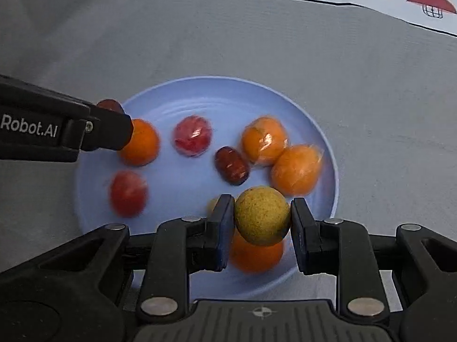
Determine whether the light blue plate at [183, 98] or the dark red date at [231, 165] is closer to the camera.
the dark red date

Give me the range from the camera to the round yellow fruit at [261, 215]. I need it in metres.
0.127 metres

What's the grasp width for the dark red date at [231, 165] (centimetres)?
2.3 centimetres

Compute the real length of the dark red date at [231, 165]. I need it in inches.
1.3 inches

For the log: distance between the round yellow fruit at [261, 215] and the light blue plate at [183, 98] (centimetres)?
21.0 centimetres

